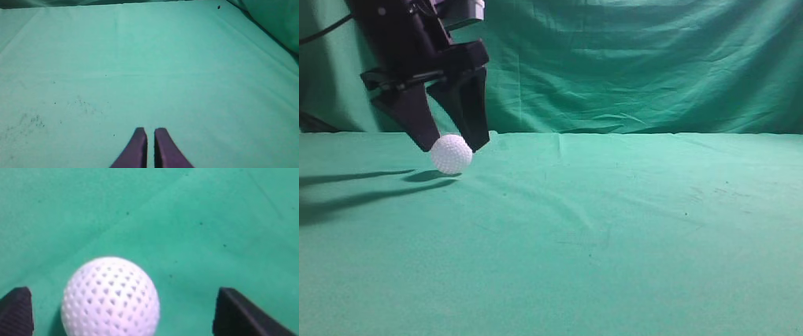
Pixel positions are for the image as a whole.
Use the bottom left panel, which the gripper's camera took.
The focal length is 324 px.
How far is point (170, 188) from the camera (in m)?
0.166
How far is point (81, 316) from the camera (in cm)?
12.0
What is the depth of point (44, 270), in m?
0.156
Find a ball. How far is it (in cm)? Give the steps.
Position in the image: (110, 308)
Opposite edges: (61, 309), (159, 309)
Size in pixels = 159 − 61 = 98 px
Actual size ≈ 3.9 cm
Depth = focal length × actual size / size in pixels = 324 × 3.9 / 98 = 12.9 cm
